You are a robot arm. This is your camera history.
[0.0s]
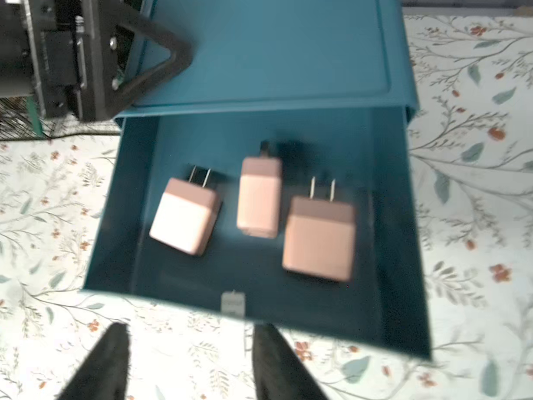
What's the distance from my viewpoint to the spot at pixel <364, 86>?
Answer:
Roughly 18.6 cm
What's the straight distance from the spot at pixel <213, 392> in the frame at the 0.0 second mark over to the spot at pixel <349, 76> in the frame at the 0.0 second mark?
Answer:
Roughly 32.5 cm
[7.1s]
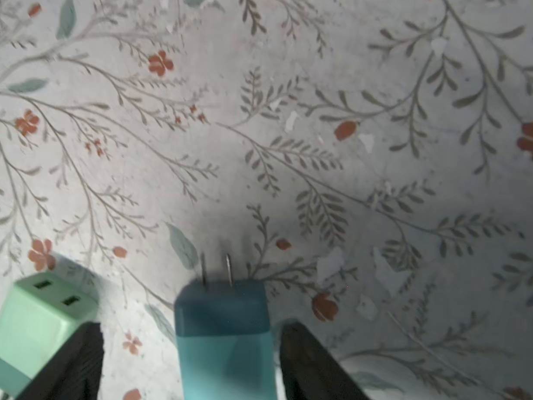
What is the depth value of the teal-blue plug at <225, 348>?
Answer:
Roughly 12.3 cm
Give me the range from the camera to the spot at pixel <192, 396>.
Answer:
Roughly 12.3 cm
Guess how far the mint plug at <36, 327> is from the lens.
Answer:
Roughly 12.3 cm
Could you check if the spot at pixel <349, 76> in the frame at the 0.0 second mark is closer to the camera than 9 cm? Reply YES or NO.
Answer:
NO
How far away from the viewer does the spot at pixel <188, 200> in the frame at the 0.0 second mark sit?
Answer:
Roughly 21.2 cm
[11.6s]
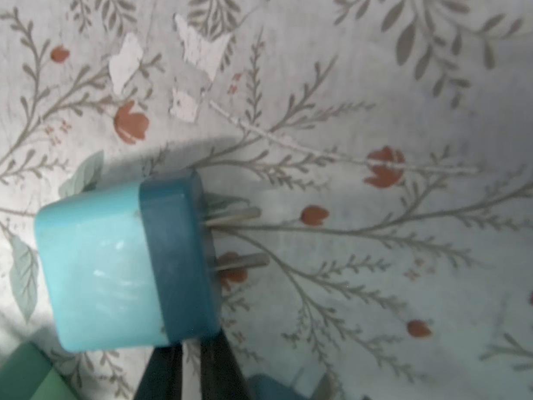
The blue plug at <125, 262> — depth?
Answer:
Roughly 6.9 cm
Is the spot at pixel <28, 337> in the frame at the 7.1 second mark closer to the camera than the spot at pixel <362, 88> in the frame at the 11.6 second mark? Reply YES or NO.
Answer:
NO
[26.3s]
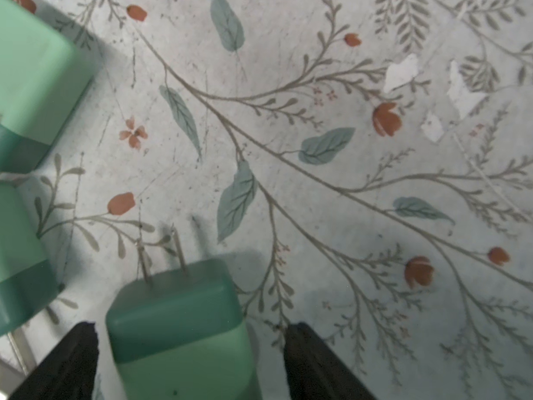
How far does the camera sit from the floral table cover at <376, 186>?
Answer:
Roughly 13.0 cm
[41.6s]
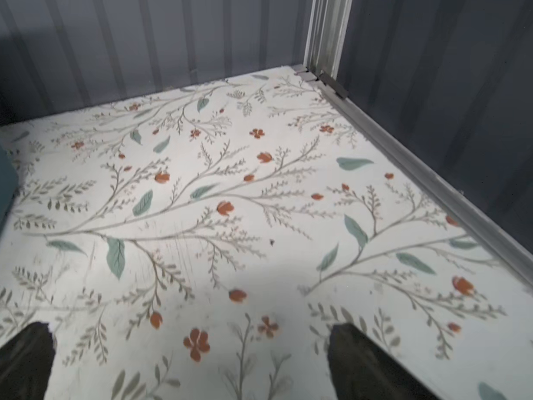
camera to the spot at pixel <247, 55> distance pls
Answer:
Roughly 42.1 cm
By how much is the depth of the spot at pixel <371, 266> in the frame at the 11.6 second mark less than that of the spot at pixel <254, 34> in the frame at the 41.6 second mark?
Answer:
29.6 cm
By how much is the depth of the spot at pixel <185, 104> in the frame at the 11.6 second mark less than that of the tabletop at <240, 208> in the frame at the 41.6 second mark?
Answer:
16.7 cm
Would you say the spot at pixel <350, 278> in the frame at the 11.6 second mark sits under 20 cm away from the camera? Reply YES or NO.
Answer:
YES
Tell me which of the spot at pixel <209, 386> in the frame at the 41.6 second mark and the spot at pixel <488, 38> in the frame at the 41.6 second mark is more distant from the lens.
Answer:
The spot at pixel <488, 38> in the frame at the 41.6 second mark
